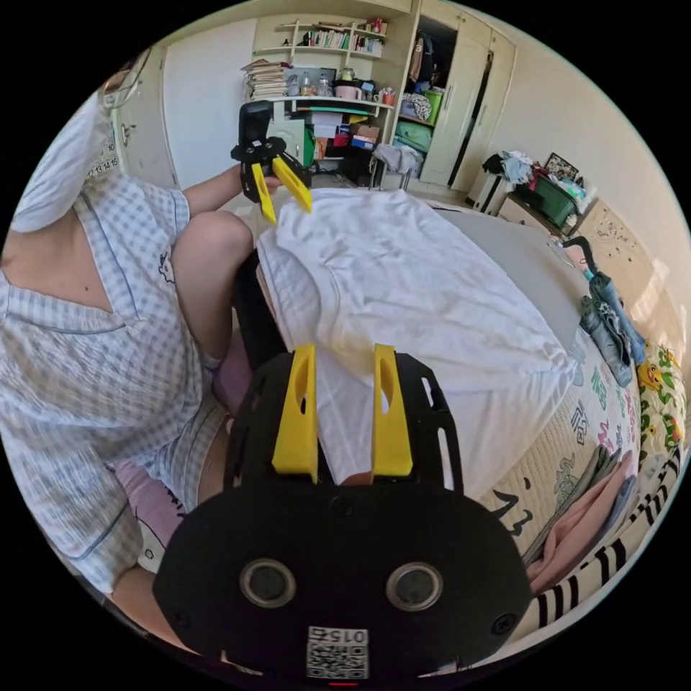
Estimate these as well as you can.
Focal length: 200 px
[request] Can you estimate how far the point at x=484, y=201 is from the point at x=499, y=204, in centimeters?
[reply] about 27.2 centimeters
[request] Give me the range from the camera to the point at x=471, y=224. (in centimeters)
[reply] about 52.3 centimeters
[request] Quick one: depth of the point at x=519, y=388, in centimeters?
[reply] about 24.8 centimeters
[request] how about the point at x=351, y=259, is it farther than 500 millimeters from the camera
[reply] nope
